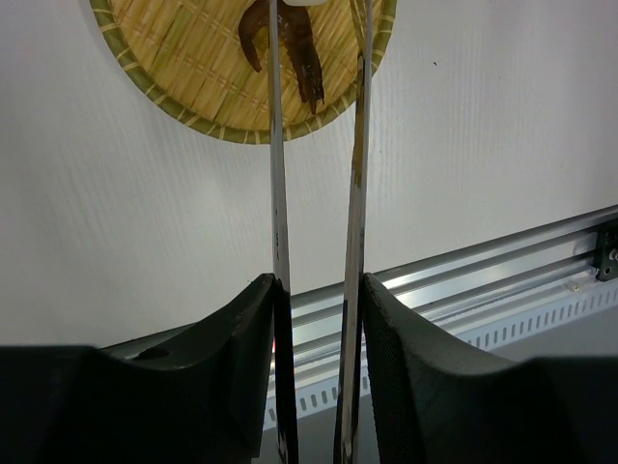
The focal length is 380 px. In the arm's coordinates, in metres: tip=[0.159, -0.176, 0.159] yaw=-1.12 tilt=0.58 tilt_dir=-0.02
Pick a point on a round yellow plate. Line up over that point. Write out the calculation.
Round yellow plate: at (183, 58)
Going straight down, the gripper lands at: (261, 191)
Offset right in the image: about -0.044 m
Offset up in the image: about 0.090 m
Image right, in the arm's axes = (cos(yaw), sin(yaw)) = (cos(-1.12), sin(-1.12)) = (0.436, -0.900)
Image up, in the arm's axes = (-sin(yaw), cos(yaw)) = (0.900, 0.436)
Move = offset right * image right + offset up * image up = -0.044 * (0.436, -0.900) + 0.090 * (0.900, 0.436) = (0.062, 0.079) m
Target = tip + move = (0.159, -0.176) + (0.062, 0.079) = (0.221, -0.097) m
Distance to move = sqrt(0.062^2 + 0.079^2) = 0.100 m
Lined up before moving (within 0.02 m)? 0.100 >= 0.02, so no
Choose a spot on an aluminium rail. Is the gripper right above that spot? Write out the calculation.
Aluminium rail: at (502, 271)
Going straight down, the gripper lands at: (261, 191)
Offset right in the image: about 0.238 m
Offset up in the image: about -0.101 m
Image right, in the arm's axes = (cos(yaw), sin(yaw)) = (cos(-1.12), sin(-1.12)) = (0.436, -0.900)
Image up, in the arm's axes = (-sin(yaw), cos(yaw)) = (0.900, 0.436)
Move = offset right * image right + offset up * image up = 0.238 * (0.436, -0.900) + (-0.101) * (0.900, 0.436) = (0.013, -0.258) m
Target = tip + move = (0.159, -0.176) + (0.013, -0.258) = (0.172, -0.434) m
Distance to move = sqrt(0.013^2 + (-0.258)^2) = 0.258 m
Lined up (within 0.02 m)? 0.258 >= 0.02, so no
